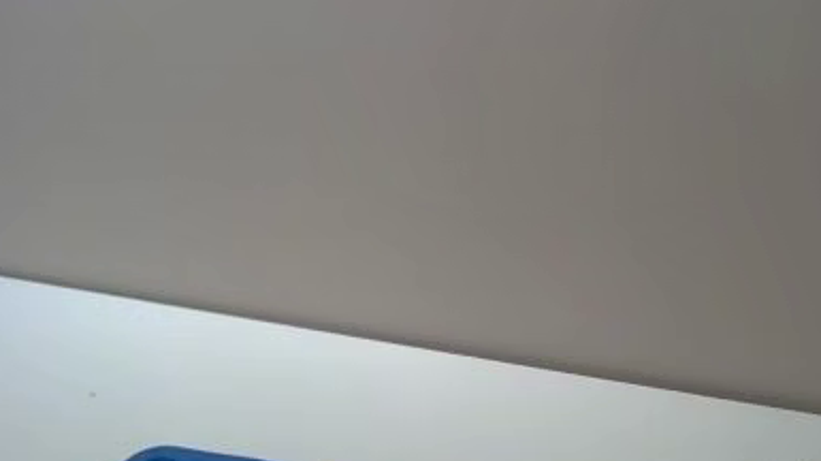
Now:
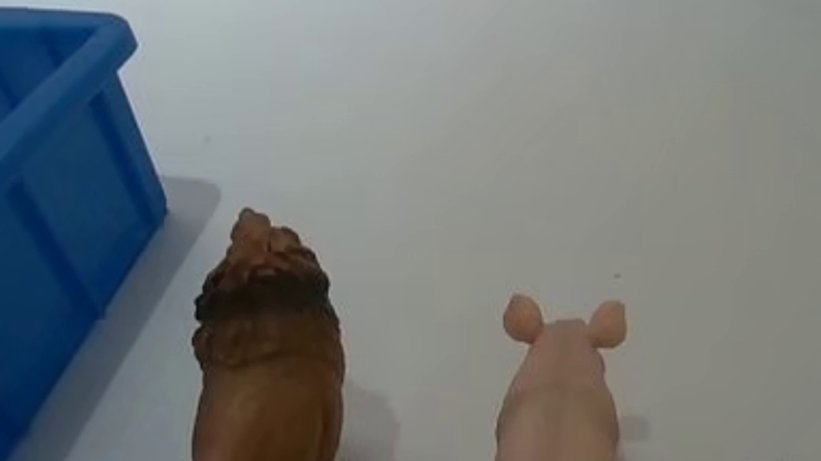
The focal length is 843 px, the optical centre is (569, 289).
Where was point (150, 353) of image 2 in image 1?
out of view
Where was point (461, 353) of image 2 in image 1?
out of view
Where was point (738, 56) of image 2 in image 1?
out of view
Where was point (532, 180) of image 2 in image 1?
out of view
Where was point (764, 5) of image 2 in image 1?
out of view
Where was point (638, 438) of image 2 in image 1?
out of view
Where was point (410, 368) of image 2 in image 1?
out of view
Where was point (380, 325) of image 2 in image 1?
out of view
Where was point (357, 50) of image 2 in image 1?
out of view
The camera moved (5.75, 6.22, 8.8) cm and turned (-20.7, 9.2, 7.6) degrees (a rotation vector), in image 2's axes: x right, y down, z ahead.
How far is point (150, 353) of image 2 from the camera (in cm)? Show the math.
Match in image 1: out of view, so can't triangulate
Estimated depth ~ 26.8 cm
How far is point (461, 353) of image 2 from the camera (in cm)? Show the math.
Match in image 1: out of view, so can't triangulate
Estimated depth ~ 27.0 cm
